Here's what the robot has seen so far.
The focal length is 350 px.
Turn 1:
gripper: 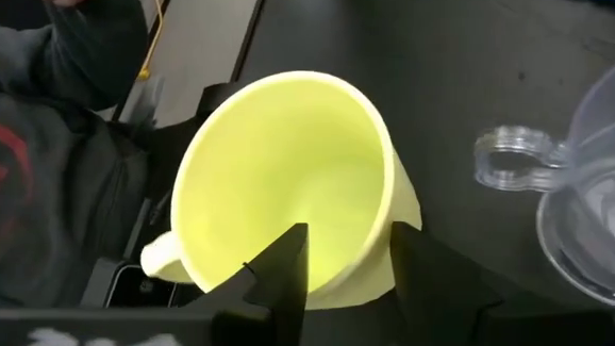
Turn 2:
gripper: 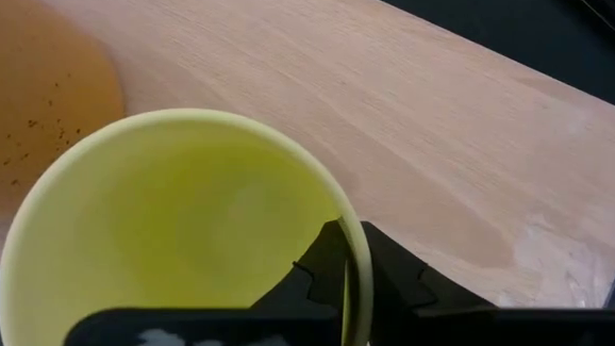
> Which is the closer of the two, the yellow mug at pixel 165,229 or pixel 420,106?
Pretty sure it's the yellow mug at pixel 165,229.
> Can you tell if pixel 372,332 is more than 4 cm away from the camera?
yes
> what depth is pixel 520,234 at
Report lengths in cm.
I'd say 17.8 cm.
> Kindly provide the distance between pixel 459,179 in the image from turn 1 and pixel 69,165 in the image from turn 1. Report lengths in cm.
My estimate is 57.4 cm.
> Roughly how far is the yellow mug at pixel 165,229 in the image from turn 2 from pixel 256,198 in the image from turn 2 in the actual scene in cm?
Just about 3.9 cm.
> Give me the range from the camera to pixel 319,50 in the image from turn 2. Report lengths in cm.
16.9 cm from the camera.
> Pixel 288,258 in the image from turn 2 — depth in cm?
Around 15.8 cm.
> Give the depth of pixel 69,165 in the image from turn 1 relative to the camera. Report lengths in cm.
About 53.7 cm.
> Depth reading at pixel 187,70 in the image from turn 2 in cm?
About 16.6 cm from the camera.
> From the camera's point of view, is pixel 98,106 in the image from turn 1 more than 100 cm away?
no
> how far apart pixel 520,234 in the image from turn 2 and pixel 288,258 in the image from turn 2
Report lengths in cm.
12.4 cm or so.
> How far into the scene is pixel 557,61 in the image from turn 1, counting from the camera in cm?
Roughly 17.9 cm.
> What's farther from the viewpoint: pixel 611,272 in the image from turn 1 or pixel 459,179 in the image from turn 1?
Pixel 459,179 in the image from turn 1 is further.
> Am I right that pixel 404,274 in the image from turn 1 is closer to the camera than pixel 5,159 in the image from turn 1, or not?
yes
